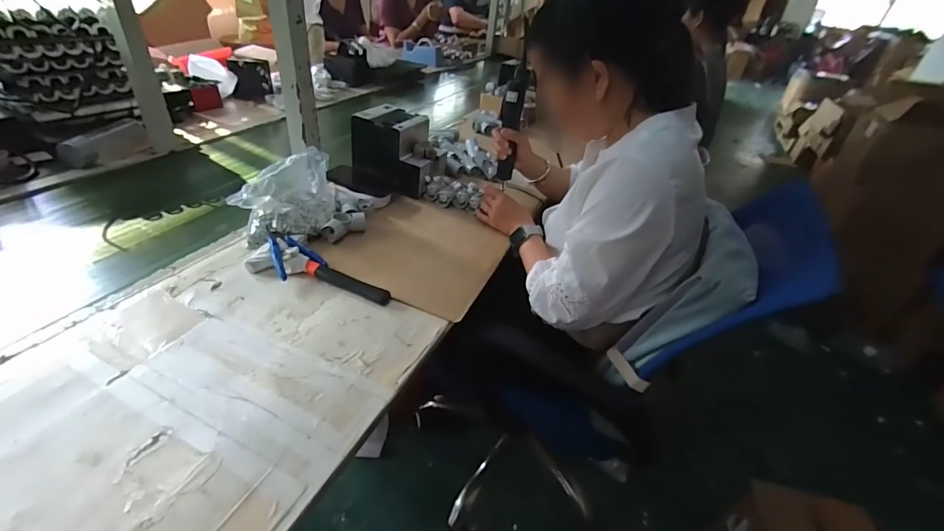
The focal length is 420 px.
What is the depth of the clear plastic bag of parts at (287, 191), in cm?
75.7
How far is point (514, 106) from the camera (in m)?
0.824
